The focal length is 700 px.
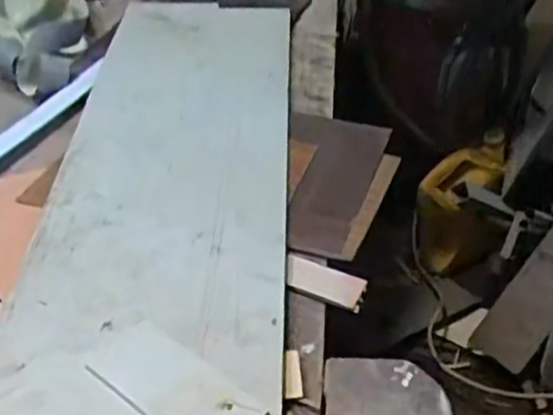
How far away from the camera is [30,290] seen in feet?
2.17

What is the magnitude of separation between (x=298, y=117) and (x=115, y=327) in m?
0.38

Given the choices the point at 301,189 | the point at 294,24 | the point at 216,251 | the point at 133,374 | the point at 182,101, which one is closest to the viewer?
the point at 133,374

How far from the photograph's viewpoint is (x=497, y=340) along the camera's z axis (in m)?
1.45

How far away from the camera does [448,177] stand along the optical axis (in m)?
1.55

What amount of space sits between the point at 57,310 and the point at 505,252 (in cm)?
105.8

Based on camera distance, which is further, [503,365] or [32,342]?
[503,365]

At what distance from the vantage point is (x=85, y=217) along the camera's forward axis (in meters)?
0.74

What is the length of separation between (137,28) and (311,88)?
293 mm

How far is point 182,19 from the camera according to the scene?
1048mm

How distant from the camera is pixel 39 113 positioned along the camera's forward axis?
92.7cm

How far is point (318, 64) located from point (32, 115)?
1.278ft

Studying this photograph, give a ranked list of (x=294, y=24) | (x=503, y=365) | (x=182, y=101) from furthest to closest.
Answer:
(x=503, y=365) → (x=294, y=24) → (x=182, y=101)

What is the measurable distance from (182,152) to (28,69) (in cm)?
27.4

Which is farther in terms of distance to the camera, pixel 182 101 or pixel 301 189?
pixel 182 101

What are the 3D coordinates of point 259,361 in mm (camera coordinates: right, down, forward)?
(-14, 134, 603)

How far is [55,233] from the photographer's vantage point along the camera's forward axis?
72.6 centimetres

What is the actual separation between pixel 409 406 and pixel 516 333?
3.059ft

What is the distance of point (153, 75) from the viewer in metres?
0.94

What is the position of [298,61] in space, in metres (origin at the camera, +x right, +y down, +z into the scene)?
(0.032, -0.205, 0.994)

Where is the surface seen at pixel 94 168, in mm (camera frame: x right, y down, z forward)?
(-204, -43, 802)

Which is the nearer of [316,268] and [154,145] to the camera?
[316,268]

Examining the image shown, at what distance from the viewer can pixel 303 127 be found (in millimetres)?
874
